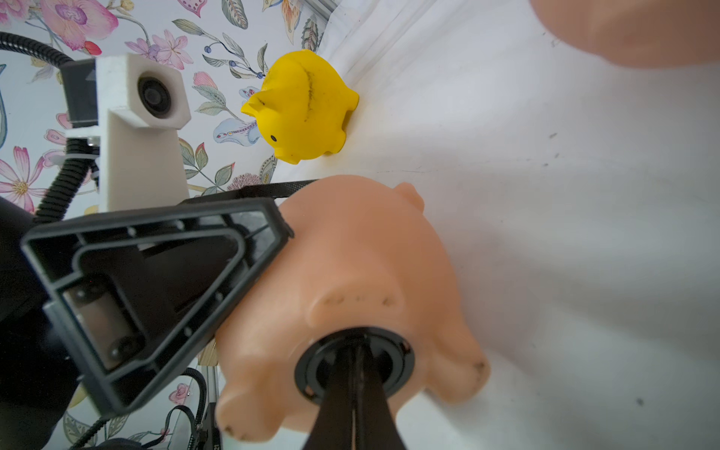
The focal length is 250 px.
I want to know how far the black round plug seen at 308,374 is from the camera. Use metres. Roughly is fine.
0.08
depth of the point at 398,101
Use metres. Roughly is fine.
0.23
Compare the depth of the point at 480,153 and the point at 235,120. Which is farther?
point at 235,120
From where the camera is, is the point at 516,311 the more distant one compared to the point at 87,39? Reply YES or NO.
NO
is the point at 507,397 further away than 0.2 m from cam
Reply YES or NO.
NO
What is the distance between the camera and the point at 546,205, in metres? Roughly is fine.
0.11
